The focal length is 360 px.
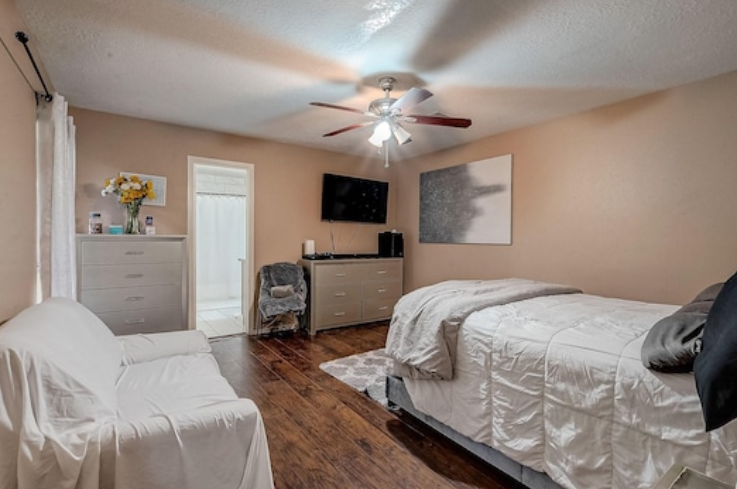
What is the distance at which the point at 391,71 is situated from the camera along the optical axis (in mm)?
2613

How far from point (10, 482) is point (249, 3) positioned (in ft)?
7.09

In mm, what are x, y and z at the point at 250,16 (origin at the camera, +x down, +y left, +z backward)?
(-1263, 645, -2003)

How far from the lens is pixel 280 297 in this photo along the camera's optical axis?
4378mm

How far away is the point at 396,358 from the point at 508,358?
0.78 metres

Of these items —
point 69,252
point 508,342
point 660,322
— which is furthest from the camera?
point 69,252

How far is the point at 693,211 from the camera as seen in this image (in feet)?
8.76

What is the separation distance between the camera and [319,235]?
16.7 feet

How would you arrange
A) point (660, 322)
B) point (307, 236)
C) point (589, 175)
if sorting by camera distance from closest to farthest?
point (660, 322) < point (589, 175) < point (307, 236)

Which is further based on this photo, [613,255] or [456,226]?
[456,226]

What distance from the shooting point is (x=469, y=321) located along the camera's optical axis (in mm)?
2065

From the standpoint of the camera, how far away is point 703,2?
174 centimetres

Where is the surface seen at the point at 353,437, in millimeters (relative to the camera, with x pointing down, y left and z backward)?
(1194, 84, -2225)

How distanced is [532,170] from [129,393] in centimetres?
386

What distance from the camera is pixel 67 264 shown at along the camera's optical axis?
2634mm

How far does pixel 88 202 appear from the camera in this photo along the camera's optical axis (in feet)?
11.8

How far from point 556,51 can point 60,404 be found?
10.0 ft

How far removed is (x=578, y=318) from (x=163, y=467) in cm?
205

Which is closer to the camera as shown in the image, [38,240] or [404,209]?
[38,240]

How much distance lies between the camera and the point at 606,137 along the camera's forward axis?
3170mm

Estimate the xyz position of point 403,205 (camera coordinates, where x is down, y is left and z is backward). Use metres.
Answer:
(-0.60, -0.56, -5.54)

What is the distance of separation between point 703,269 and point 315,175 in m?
4.19

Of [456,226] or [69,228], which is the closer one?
[69,228]
